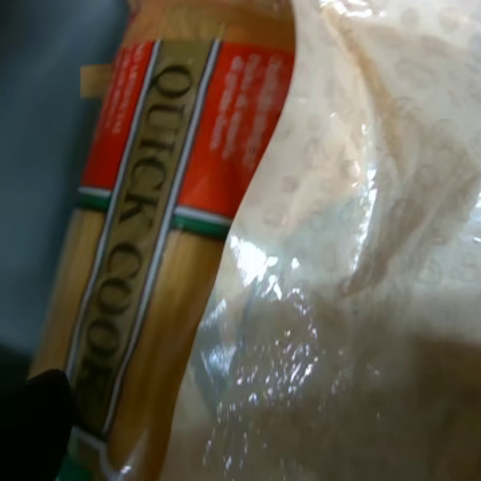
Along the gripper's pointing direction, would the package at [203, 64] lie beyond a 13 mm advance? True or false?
true
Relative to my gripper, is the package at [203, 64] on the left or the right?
left
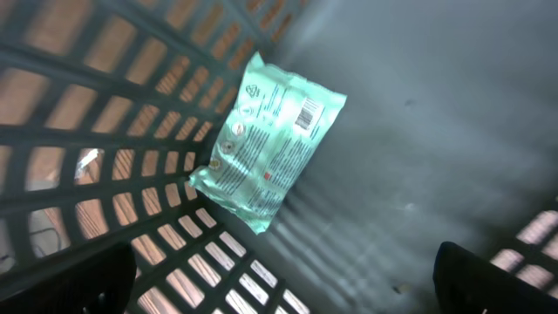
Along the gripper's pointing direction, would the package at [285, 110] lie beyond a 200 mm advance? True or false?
false
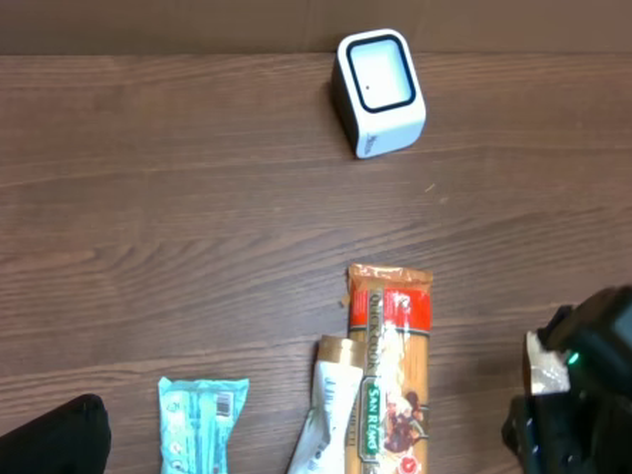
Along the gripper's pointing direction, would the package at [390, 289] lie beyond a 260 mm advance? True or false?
true
